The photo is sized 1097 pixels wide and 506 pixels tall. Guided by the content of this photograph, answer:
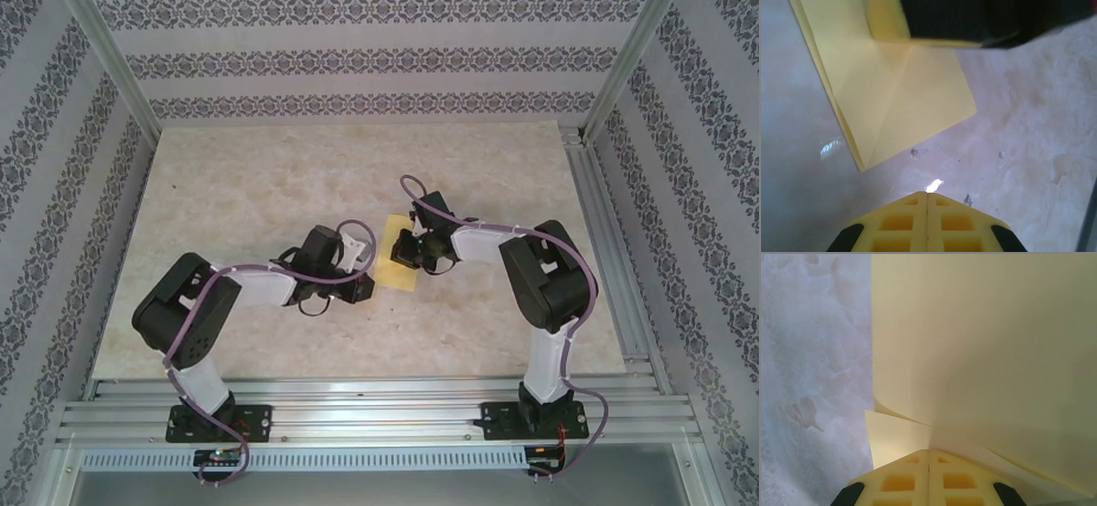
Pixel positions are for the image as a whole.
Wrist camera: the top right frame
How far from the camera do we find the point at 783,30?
96 mm

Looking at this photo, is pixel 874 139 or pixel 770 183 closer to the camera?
pixel 770 183

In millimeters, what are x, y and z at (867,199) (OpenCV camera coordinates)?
(-30, 37, 107)

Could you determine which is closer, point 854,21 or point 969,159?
point 854,21

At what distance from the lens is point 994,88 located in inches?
7.04

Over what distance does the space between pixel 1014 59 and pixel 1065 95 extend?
10.8 cm

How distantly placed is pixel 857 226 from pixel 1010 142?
15.2 centimetres

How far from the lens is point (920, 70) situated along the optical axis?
13.7cm

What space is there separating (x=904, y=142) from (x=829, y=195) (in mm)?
48

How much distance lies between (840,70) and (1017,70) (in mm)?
168

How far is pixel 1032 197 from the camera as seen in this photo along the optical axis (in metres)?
0.187

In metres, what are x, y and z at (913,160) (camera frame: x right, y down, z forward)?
(-0.008, 0.020, 0.124)

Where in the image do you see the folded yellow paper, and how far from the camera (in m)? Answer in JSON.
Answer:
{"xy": [903, 100], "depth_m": 0.127}

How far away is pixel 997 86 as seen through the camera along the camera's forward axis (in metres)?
0.182

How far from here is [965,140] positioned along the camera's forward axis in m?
0.151

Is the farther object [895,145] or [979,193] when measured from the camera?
[979,193]

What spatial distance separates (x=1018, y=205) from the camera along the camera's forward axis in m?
0.174

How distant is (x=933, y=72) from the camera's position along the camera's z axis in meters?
0.143
